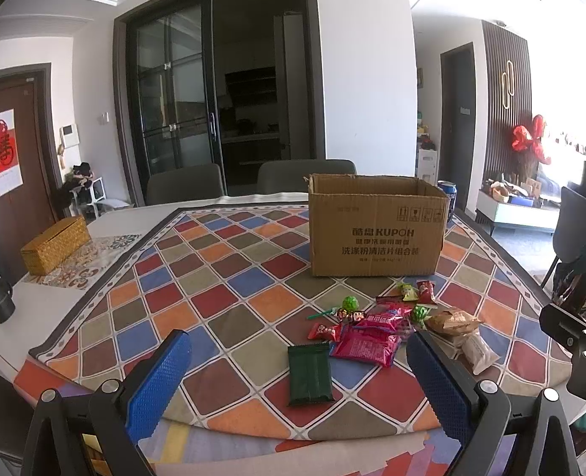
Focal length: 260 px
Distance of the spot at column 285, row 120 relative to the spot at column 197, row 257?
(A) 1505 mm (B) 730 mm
A
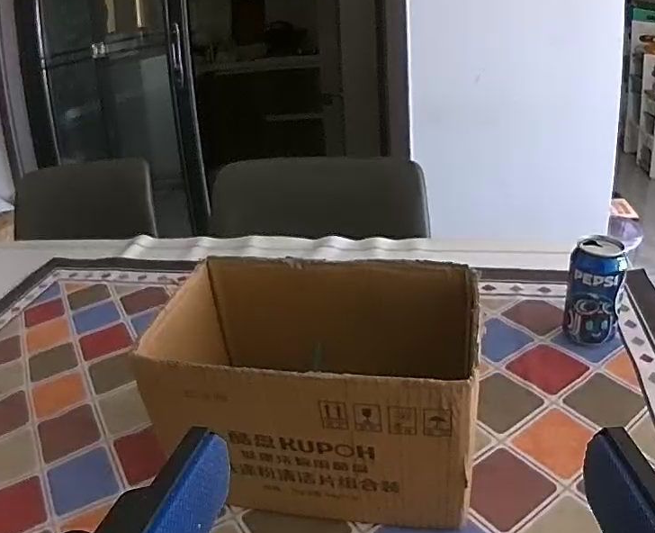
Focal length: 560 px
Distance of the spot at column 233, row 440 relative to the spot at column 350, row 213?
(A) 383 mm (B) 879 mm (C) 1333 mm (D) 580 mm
D
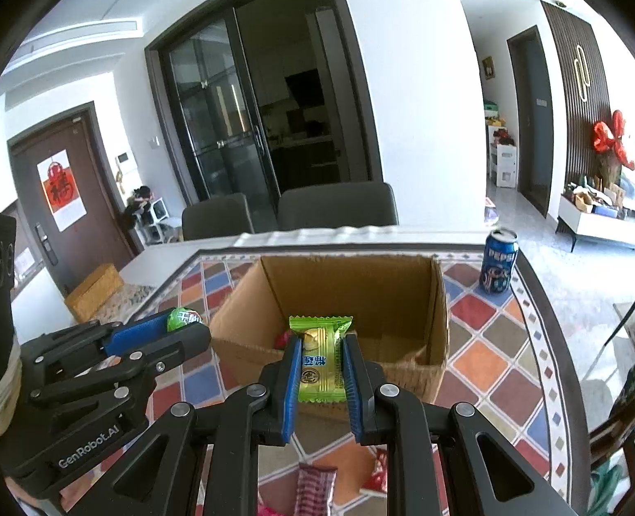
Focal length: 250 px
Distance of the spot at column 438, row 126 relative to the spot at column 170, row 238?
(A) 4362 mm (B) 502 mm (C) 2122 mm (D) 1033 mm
C
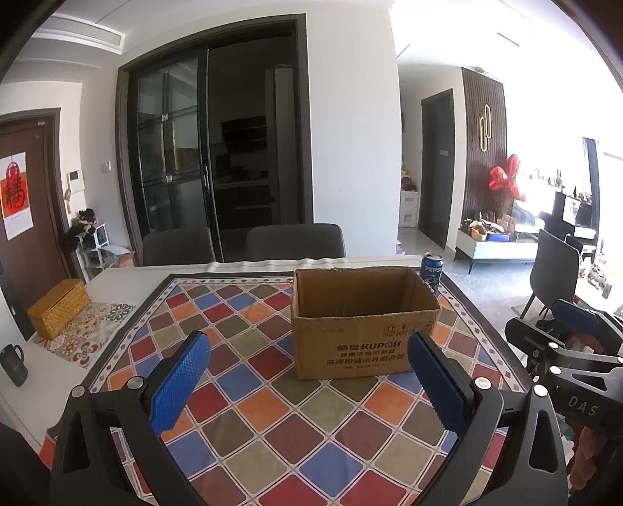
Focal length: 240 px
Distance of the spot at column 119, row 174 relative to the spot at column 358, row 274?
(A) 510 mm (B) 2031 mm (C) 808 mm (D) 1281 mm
B
